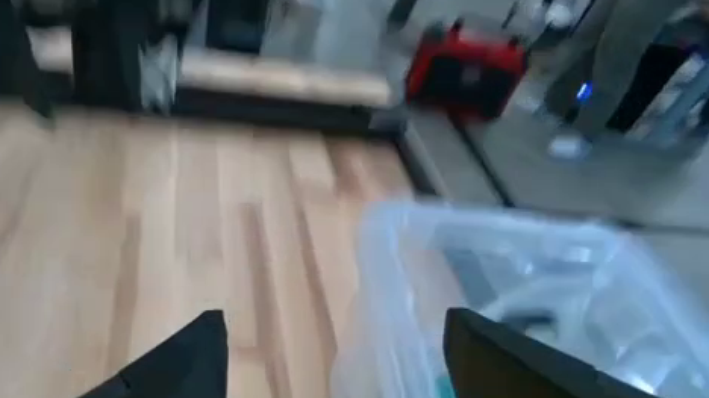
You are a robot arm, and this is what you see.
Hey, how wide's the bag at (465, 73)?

From the image, the width of the bag at (465, 73) is estimated at 0.53 m.

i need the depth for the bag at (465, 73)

The estimated depth of the bag at (465, 73) from the camera is 2.39 m.

